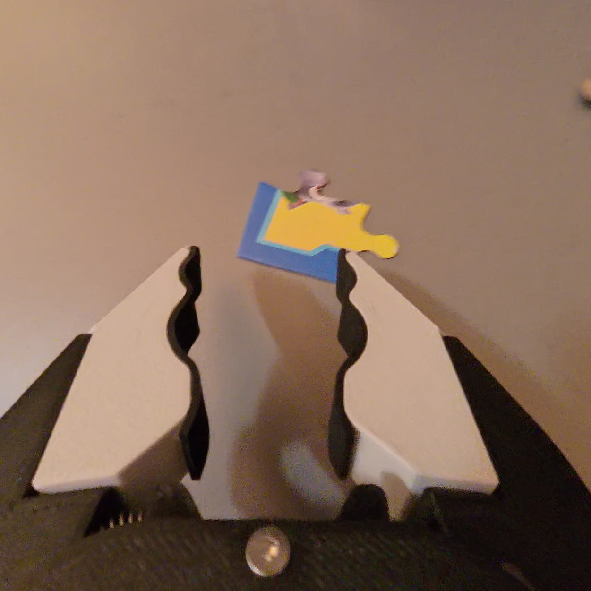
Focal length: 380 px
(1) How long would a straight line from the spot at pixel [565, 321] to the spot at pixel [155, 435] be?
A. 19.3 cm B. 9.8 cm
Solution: A
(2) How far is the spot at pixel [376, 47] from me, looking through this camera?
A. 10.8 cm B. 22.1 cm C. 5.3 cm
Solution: B
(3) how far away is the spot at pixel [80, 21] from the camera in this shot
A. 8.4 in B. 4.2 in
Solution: A
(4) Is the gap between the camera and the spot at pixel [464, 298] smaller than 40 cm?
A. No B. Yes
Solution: B
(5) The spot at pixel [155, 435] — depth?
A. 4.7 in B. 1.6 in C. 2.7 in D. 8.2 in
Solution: C
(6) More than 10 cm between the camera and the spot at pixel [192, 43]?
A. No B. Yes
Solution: B
